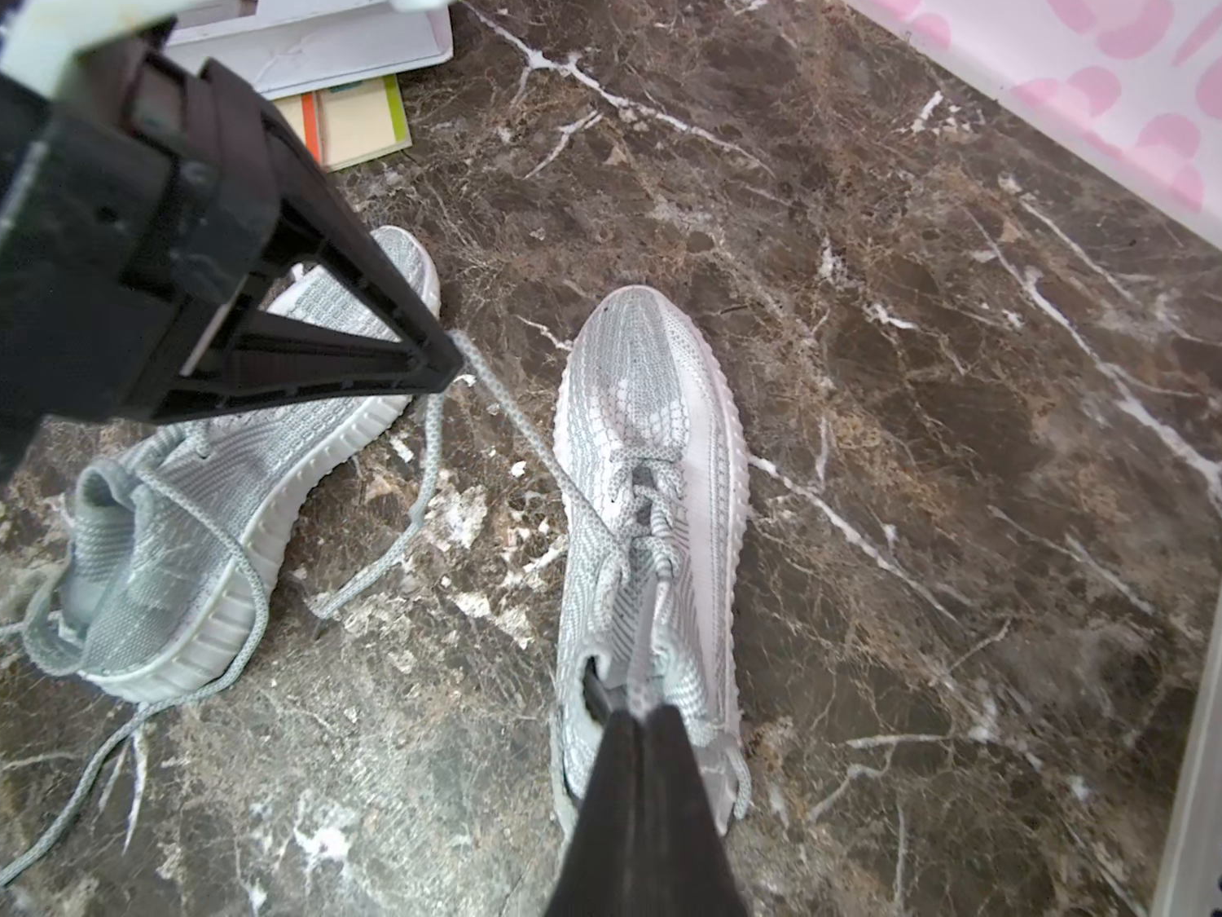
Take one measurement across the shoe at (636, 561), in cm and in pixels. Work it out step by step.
Actual span ≈ 8.1 cm
Edges: (567, 562), (737, 561)
Span in pixels = √((737 − 567)² + (562 − 561)²) = 170 px
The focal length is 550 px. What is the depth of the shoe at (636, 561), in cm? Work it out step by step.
Distance = focal length × actual span ÷ span in pixels = 550 × 8.1 ÷ 170 = 26.2 cm
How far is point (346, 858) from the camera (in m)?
0.247
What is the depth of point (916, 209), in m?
0.345
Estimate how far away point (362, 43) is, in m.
0.364
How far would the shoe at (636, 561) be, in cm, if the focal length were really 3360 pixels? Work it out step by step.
Distance = focal length × actual span ÷ span in pixels = 3360 × 8.1 ÷ 170 = 160.1 cm
